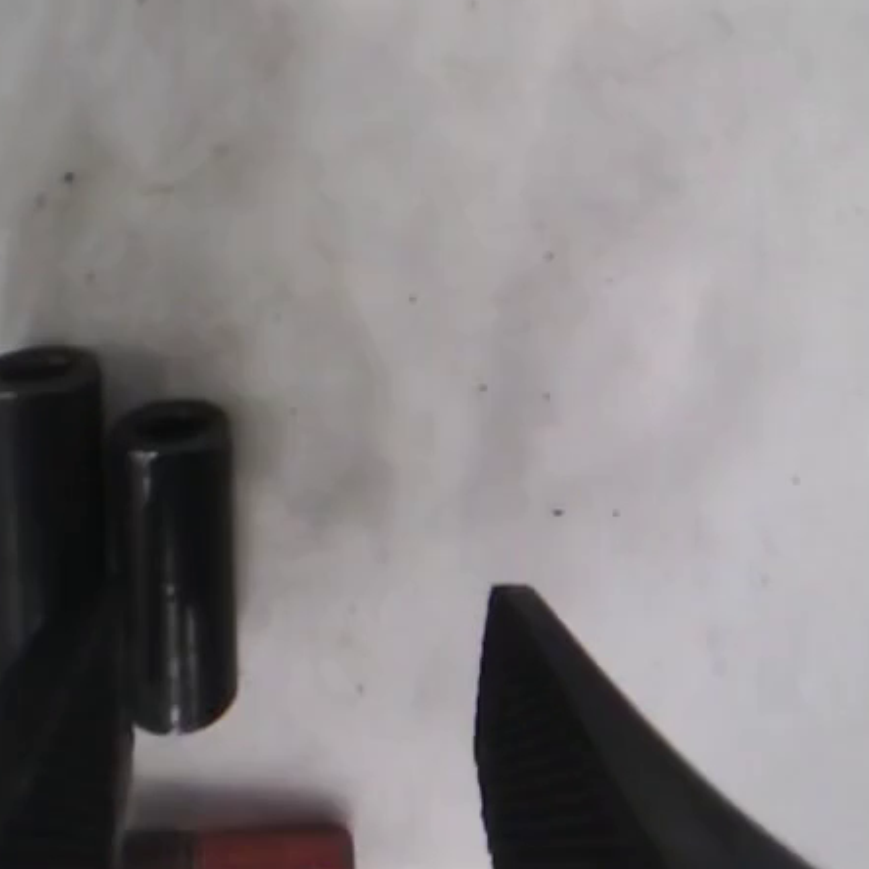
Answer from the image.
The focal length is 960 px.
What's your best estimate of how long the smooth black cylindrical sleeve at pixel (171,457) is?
0.044m
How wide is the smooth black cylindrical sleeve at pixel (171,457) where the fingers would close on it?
0.015m
